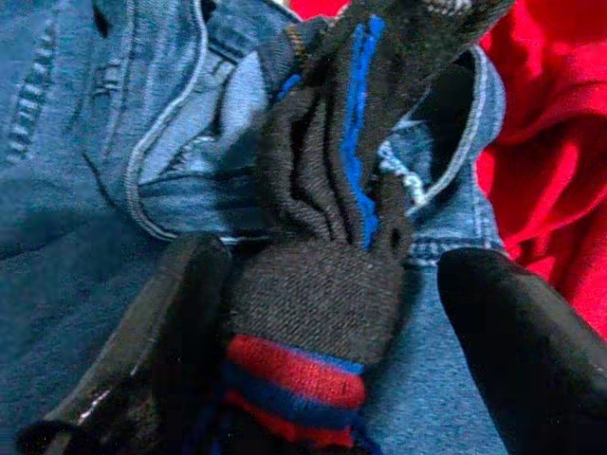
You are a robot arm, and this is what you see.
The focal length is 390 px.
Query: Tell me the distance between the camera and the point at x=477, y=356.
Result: approx. 7.9 cm
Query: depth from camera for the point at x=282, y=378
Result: approx. 7.1 cm
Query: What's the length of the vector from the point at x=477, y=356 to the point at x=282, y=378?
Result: approx. 4.1 cm
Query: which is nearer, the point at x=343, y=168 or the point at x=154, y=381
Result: the point at x=154, y=381
